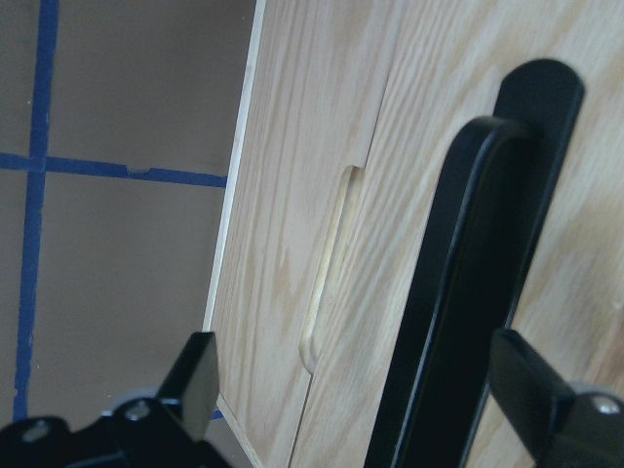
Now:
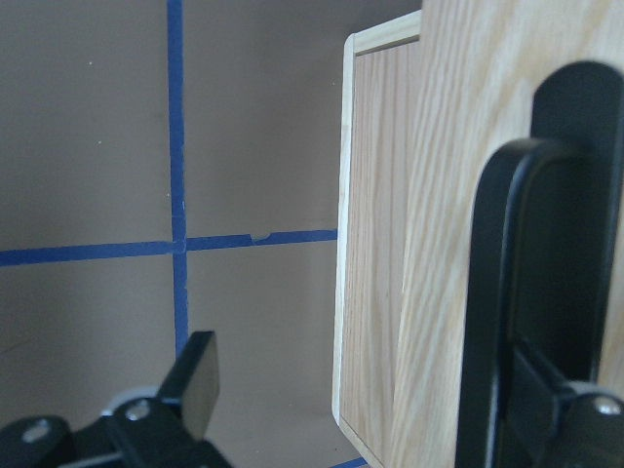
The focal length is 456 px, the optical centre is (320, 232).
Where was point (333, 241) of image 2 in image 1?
[220, 188]
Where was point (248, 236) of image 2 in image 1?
[123, 167]
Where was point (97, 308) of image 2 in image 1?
out of view
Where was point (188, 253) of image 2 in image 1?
[48, 173]
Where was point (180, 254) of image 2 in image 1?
[38, 174]
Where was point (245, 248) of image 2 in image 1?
[118, 179]
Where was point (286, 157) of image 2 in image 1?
[178, 87]
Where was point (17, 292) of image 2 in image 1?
out of view
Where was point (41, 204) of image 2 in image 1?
out of view
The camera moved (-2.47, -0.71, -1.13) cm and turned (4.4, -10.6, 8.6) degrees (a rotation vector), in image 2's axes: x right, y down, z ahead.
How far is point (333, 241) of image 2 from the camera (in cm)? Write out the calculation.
In image 1: (220, 188)
Lens distortion: small
Without the rotation = (220, 188) rotated by (-4.4, 10.6, -8.6) degrees = (303, 233)
Parallax in x = 303 - 333 = -30 px
Pixels from centre = 303 - 320 = -17 px
Depth = (focal length * move right - pixels from centre * move ahead) / parallax = (456 * (-2.47) - (-17) * (-1.13)) / (-30) = (-1126.32 - 19.21) / (-30) = -1145.53 / (-30) = 38.2 cm
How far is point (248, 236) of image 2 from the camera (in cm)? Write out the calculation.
In image 1: (123, 167)
Lens distortion: small
Without the rotation = (123, 167) rotated by (-4.4, 10.6, -8.6) degrees = (213, 227)
Parallax in x = 213 - 248 = -35 px
Pixels from centre = 213 - 320 = -107 px
Depth = (focal length * move right - pixels from centre * move ahead) / parallax = (456 * (-2.47) - (-107) * (-1.13)) / (-35) = (-1126.32 - 120.91) / (-35) = -1247.23 / (-35) = 35.6 cm
